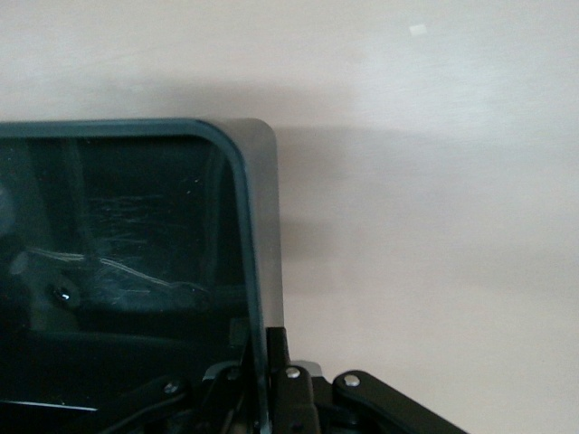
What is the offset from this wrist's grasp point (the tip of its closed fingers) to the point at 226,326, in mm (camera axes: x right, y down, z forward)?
(-33, 14, 73)

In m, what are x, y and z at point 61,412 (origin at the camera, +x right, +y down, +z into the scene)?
(-0.165, 0.139, 0.249)

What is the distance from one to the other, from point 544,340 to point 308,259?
20.3 cm

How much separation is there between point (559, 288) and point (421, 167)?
146 mm

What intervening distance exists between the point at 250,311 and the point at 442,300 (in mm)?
209

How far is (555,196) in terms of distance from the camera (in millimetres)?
245

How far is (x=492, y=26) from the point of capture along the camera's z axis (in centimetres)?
21.6

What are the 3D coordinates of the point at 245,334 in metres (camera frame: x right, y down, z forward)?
(-0.031, 0.079, 0.238)

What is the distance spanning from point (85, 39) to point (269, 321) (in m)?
0.23

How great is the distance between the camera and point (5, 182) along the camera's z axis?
0.707 feet

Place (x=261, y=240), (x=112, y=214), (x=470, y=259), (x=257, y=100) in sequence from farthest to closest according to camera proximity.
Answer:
(x=470, y=259), (x=257, y=100), (x=112, y=214), (x=261, y=240)

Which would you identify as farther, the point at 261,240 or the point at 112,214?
the point at 112,214

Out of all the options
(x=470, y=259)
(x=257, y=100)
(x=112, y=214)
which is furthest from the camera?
(x=470, y=259)

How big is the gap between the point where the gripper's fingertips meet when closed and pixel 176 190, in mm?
107

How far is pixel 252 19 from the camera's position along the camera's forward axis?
0.745 ft

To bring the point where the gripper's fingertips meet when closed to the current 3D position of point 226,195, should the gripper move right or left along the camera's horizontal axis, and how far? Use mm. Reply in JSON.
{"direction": "left", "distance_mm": 27}

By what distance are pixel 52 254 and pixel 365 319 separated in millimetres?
238

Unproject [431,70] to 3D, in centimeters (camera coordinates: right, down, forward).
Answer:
(9.1, -9.7, 22.7)

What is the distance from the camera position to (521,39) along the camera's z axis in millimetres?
217

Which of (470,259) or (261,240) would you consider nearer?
(261,240)

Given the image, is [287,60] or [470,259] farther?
[470,259]

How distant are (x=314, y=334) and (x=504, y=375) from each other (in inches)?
6.51

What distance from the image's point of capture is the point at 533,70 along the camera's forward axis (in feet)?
0.73

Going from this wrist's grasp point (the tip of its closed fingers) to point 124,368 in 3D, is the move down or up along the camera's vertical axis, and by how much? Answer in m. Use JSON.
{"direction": "down", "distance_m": 0.048}

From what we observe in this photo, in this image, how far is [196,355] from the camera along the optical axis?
244 mm

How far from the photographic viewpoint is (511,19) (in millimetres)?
214

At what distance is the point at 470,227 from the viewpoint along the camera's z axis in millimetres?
257
